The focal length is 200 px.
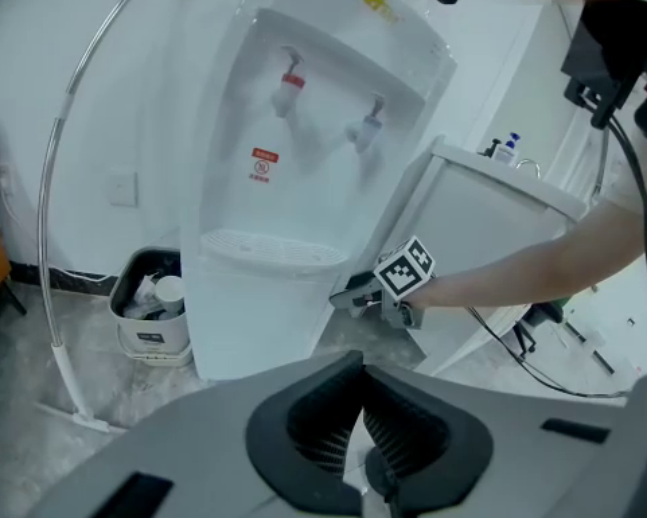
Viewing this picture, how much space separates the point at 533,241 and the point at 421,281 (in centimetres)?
33.8

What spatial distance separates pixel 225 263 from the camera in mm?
293

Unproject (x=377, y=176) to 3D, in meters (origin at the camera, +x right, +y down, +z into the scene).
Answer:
(0.085, -0.137, 0.316)

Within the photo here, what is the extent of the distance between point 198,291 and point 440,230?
650 mm

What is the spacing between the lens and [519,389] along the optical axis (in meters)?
0.767

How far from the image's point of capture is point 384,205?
0.339m

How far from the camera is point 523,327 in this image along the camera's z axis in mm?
1132

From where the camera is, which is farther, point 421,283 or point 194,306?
point 194,306

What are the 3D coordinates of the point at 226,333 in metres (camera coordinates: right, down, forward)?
(-0.208, 0.153, 0.409)

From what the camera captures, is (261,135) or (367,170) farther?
(367,170)

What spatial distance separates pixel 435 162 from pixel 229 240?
66.1 centimetres

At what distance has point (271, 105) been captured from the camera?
0.744 ft

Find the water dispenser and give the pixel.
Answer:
(295, 195)

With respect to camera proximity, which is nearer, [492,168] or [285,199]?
[285,199]

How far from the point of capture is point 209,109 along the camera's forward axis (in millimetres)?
196

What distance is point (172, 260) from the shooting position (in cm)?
55.5

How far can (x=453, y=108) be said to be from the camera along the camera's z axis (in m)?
0.525

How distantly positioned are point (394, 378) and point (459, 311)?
1.798ft
